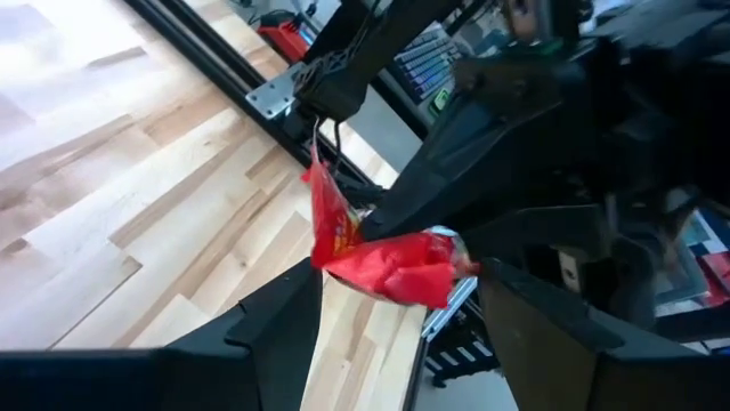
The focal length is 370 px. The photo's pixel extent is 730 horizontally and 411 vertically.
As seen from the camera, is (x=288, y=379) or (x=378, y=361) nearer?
(x=288, y=379)

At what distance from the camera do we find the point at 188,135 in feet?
1.584

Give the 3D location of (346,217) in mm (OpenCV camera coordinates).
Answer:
(-7, 3, 110)

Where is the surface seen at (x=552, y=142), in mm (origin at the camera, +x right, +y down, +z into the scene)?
(55, -20, 111)

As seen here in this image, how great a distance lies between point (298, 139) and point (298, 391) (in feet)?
1.738

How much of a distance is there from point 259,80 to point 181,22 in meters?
0.138

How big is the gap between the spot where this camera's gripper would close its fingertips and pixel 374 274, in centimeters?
1.4

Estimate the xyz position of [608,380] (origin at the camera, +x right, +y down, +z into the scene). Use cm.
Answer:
(3.8, 2.7, 5.7)

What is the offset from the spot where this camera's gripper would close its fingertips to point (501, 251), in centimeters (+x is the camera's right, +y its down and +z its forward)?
(3.8, -0.4, 2.3)

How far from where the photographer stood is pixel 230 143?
0.523 meters

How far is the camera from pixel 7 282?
30.2 centimetres

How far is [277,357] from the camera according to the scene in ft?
0.223

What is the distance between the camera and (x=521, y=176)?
0.125 meters

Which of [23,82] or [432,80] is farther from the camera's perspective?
[432,80]

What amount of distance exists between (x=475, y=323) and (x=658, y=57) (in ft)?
2.128

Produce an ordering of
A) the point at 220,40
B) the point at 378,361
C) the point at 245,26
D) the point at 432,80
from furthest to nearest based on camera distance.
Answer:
1. the point at 432,80
2. the point at 245,26
3. the point at 220,40
4. the point at 378,361

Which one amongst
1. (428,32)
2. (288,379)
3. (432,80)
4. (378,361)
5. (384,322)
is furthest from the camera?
(428,32)

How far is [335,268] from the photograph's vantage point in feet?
0.326

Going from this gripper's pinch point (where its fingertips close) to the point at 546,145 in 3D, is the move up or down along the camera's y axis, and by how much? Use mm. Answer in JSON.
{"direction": "up", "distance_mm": 38}

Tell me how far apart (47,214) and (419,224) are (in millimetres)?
389

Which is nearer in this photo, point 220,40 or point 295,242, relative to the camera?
point 295,242

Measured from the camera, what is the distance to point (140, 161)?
16.74 inches

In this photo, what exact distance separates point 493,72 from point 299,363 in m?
0.103

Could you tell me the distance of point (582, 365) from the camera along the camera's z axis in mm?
63

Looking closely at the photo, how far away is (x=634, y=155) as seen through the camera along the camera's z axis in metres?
0.113

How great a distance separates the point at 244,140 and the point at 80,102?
0.194 meters

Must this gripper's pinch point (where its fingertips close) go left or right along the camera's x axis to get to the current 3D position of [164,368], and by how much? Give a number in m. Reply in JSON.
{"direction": "left", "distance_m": 0.030}
